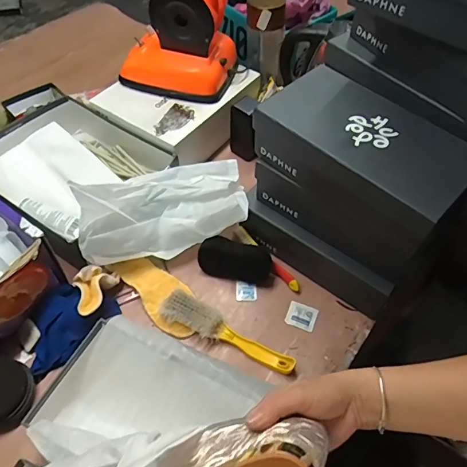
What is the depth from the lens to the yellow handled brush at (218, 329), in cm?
69.0
